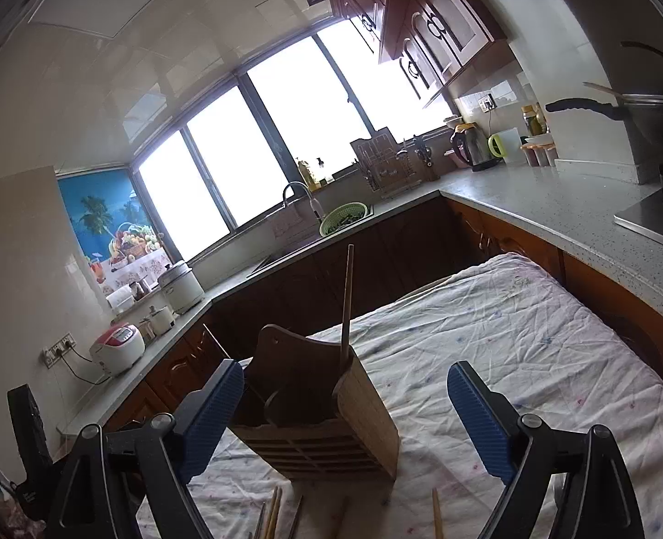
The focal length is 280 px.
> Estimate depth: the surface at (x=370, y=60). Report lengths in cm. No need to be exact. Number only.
167
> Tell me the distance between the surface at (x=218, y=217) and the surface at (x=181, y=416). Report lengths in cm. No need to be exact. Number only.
239
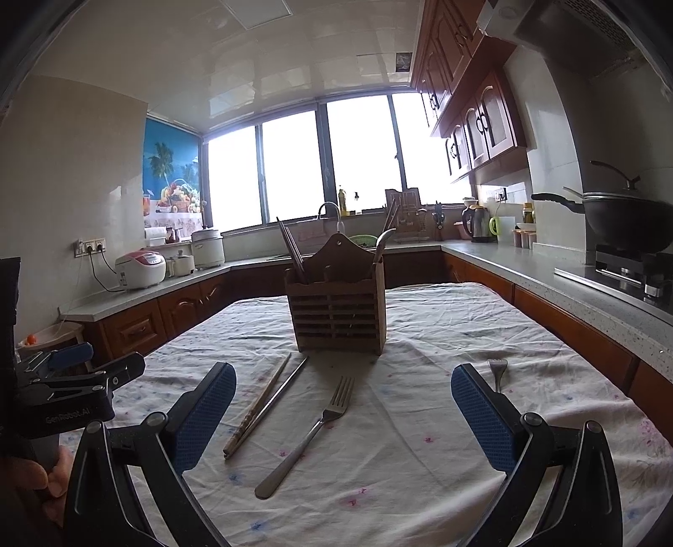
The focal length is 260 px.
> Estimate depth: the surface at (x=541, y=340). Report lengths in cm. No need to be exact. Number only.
31
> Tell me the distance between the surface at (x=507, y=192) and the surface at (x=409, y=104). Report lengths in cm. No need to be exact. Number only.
129
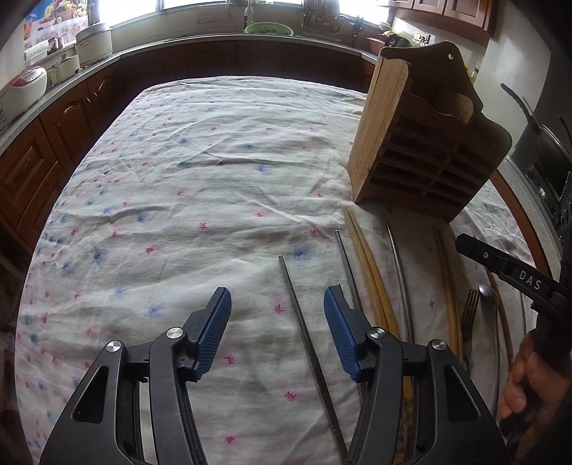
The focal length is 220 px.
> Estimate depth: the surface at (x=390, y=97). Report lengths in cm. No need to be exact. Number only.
12
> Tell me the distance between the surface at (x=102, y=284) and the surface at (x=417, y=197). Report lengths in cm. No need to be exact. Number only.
29
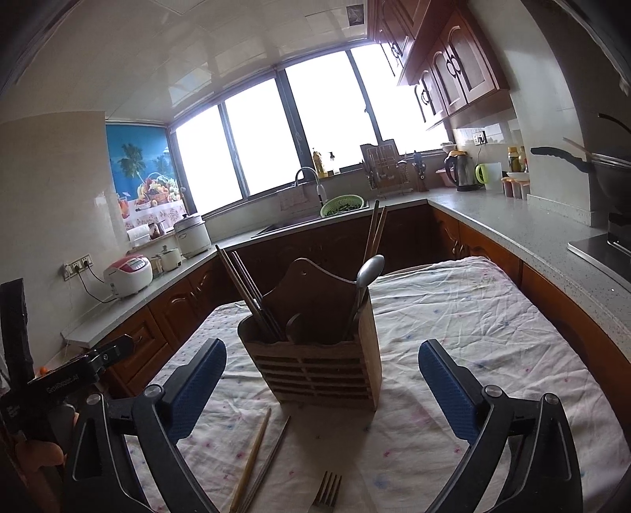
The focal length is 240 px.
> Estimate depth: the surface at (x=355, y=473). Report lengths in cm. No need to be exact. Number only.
18
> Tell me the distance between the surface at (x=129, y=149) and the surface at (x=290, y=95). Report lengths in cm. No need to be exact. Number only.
155
